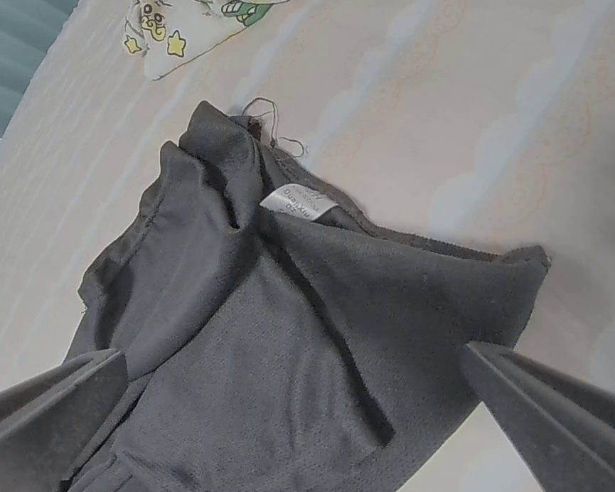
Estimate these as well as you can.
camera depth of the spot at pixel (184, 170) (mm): 219
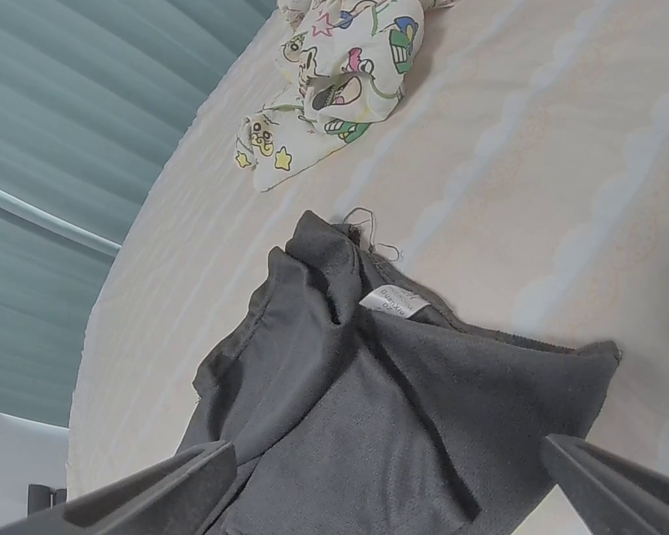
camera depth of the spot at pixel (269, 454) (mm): 188
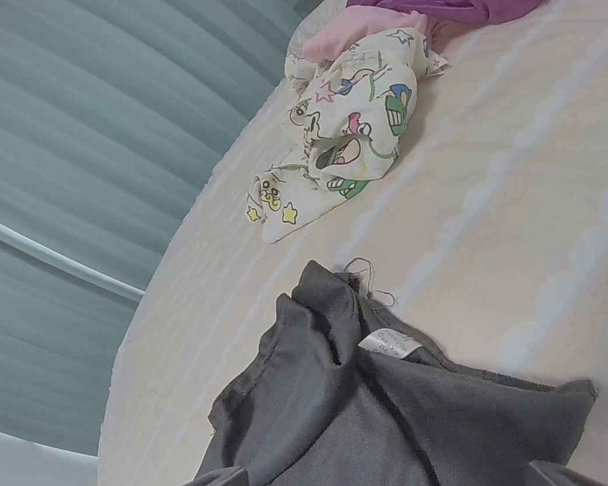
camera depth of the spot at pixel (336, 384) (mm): 154
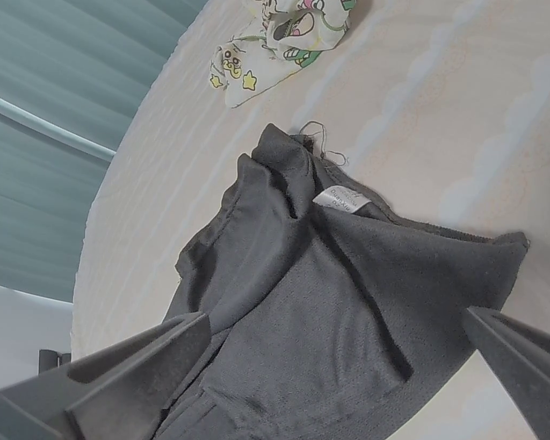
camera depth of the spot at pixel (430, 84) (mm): 144
